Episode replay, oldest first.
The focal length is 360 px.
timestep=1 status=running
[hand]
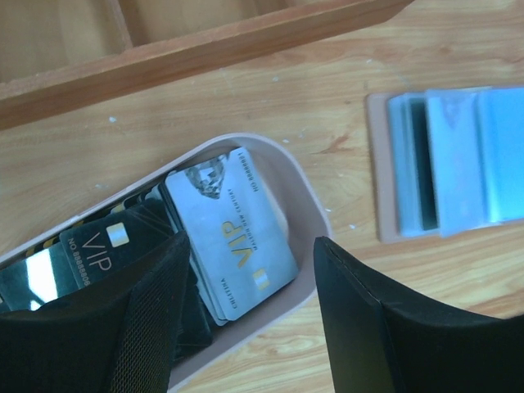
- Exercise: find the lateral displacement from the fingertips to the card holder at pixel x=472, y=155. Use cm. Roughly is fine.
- right 15 cm
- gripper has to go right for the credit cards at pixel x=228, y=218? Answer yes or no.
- no
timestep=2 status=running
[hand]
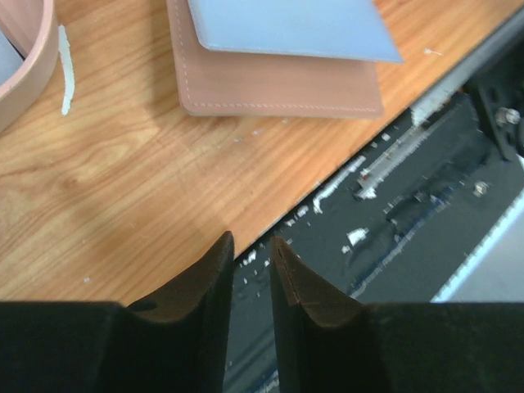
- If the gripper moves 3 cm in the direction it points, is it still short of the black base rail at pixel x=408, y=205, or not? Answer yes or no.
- yes
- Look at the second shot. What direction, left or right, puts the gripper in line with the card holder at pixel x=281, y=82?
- right
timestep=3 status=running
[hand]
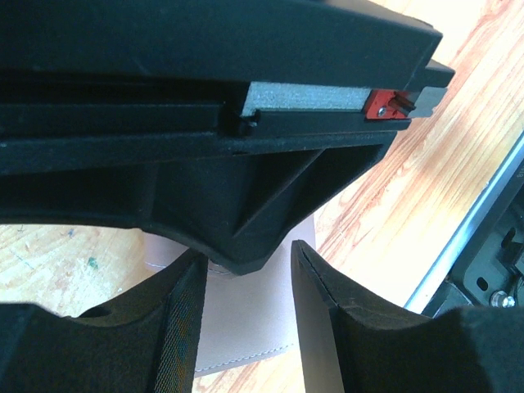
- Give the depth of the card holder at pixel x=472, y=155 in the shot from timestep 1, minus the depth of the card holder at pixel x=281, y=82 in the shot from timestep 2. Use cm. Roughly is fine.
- 9 cm
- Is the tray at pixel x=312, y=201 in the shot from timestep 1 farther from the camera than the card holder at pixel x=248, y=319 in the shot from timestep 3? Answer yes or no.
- yes
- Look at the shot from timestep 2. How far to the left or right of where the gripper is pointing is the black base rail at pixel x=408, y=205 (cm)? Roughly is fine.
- right 10 cm
